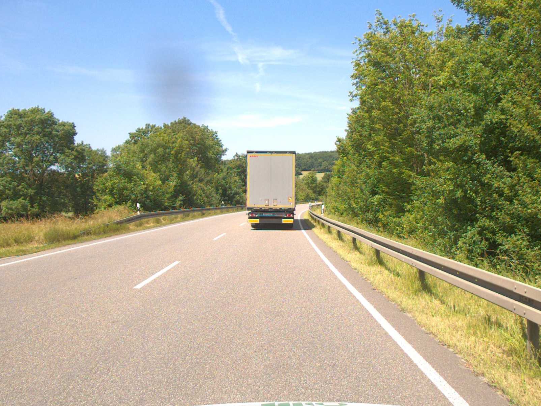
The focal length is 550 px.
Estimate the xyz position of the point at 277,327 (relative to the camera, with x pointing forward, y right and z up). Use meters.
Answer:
(6.66, 0.09, -1.45)

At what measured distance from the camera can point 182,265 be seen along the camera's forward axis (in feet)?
42.2

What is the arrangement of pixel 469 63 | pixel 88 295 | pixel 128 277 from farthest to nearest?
pixel 469 63 → pixel 128 277 → pixel 88 295

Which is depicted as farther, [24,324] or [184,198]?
[184,198]

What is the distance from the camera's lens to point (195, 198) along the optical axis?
203 feet

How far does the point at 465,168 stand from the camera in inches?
570

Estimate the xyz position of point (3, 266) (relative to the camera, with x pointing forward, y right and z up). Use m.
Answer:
(12.48, -6.08, -1.37)

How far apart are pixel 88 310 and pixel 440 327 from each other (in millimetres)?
4622

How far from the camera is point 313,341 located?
19.9ft

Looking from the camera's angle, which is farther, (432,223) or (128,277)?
(432,223)

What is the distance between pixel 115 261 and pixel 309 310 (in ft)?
24.3

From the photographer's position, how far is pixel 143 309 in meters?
7.66

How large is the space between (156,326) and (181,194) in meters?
44.0

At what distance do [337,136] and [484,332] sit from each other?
60.8m

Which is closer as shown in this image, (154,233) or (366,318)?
(366,318)

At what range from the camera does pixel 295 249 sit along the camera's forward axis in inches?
683

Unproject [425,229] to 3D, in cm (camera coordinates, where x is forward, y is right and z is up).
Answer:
(1751, 499, -82)

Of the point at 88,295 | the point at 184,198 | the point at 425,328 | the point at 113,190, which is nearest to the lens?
the point at 425,328

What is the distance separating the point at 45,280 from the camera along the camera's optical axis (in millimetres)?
10496

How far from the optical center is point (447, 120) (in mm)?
15120

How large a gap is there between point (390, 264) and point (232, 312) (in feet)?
21.0

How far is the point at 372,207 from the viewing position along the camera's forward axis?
31144mm

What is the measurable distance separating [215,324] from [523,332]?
138 inches
